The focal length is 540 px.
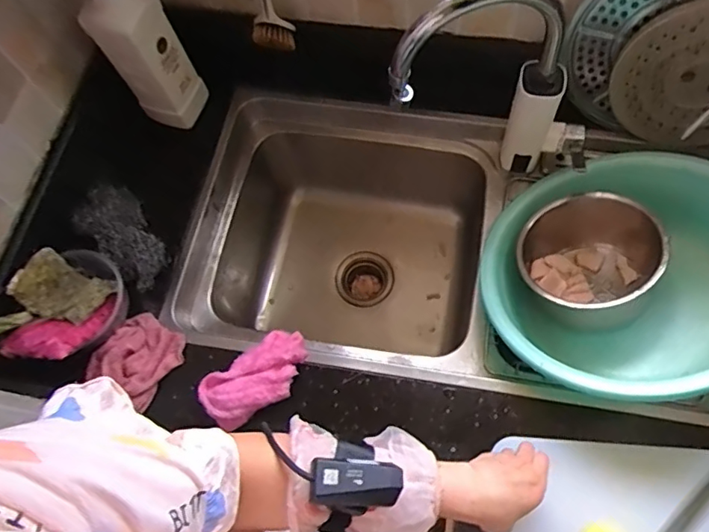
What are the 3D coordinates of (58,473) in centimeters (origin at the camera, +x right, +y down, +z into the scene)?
(-15.0, 10.5, 28.8)

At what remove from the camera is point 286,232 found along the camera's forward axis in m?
1.05

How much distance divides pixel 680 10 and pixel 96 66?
30.82 inches

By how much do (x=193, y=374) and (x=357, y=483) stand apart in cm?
39.0

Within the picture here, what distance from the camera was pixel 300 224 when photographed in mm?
1064

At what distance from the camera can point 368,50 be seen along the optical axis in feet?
2.72

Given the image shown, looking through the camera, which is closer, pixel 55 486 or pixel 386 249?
pixel 55 486

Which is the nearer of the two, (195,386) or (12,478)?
(12,478)

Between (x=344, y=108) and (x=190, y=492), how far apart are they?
2.262 ft

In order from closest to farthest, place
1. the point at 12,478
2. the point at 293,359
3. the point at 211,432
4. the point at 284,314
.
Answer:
the point at 12,478, the point at 211,432, the point at 293,359, the point at 284,314

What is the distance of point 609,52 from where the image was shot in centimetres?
71.4

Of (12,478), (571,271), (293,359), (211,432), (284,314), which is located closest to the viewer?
(12,478)

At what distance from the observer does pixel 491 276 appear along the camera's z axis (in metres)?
0.76

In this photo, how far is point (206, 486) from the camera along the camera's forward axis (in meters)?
0.39

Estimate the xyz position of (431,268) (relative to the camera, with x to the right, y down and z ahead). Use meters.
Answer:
(0.148, 0.005, 1.023)

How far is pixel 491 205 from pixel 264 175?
51.2 cm

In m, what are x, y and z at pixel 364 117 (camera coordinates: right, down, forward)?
(0.018, -0.253, 0.922)

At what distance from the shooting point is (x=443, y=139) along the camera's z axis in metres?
0.90

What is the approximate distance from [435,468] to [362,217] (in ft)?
2.20

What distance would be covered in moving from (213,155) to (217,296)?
223 mm

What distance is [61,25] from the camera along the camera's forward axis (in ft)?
2.28

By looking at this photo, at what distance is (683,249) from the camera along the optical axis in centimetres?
72.6

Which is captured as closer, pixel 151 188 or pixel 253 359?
pixel 253 359
